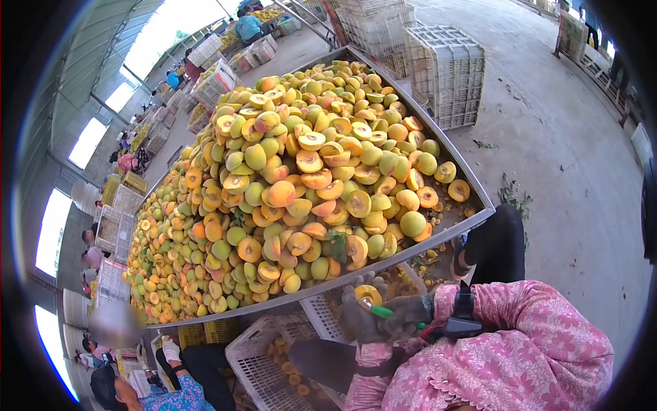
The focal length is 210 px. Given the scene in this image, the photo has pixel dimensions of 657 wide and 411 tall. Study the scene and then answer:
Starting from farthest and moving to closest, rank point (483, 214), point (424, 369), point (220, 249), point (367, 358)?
point (220, 249)
point (483, 214)
point (367, 358)
point (424, 369)

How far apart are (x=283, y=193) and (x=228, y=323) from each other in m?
0.90

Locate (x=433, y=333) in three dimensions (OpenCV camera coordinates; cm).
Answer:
(20.7, 26.4, 36.8)

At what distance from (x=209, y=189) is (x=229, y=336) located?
34.16 inches

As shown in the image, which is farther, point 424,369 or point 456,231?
point 456,231

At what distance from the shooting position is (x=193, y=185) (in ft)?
2.05

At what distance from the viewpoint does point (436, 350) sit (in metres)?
0.27

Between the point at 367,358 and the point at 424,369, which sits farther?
the point at 367,358

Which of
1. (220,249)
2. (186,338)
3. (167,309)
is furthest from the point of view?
(186,338)

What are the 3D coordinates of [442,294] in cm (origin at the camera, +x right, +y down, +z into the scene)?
(19.0, 15.1, 33.2)

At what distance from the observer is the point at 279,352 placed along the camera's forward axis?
825mm

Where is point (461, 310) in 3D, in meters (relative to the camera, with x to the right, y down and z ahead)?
(0.222, 0.177, 0.301)

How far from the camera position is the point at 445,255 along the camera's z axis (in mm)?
807

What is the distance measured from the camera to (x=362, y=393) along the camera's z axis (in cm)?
30.2

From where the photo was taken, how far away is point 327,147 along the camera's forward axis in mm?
475

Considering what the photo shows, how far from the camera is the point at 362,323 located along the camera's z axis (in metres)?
0.38

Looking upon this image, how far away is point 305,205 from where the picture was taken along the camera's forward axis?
1.578ft

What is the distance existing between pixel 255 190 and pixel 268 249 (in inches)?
5.90

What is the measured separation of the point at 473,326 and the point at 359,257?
0.931ft

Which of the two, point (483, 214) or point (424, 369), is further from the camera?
point (483, 214)

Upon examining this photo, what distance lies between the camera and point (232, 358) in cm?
65.4

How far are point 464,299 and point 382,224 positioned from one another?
26.7 cm

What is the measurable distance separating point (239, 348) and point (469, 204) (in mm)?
1023
